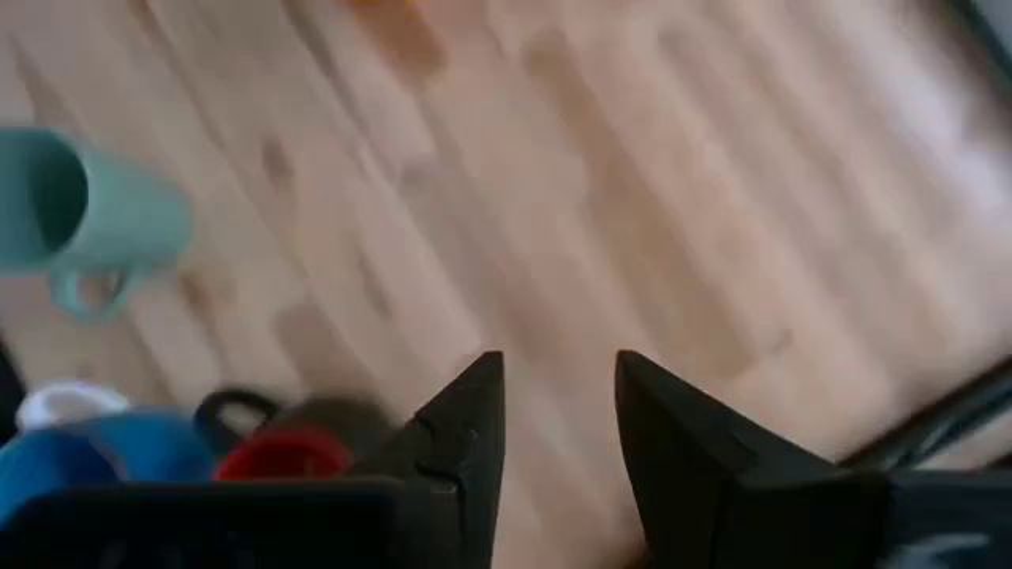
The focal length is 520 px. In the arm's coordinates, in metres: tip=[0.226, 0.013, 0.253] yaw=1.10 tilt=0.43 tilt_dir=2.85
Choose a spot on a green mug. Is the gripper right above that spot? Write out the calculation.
Green mug: at (97, 222)
Going straight down, the gripper lands at: (561, 337)
Offset right in the picture ≈ -0.267 m
Offset up in the picture ≈ 0.067 m
Picture right, in the arm's axes = (cos(yaw), sin(yaw)) = (cos(1.10), sin(1.10)) = (0.454, 0.891)
Picture up, in the arm's axes = (-sin(yaw), cos(yaw)) = (-0.891, 0.454)
Move = offset right · picture right + offset up · picture up = -0.267 · (0.454, 0.891) + 0.067 · (-0.891, 0.454) = (-0.181, -0.207) m
Goal = tip + move = (0.226, 0.013) + (-0.181, -0.207) = (0.045, -0.194) m
Distance to move = √((-0.181)² + (-0.207)²) = 0.275 m
Lined up (within 0.02 m)? 0.275 ≥ 0.02, so no
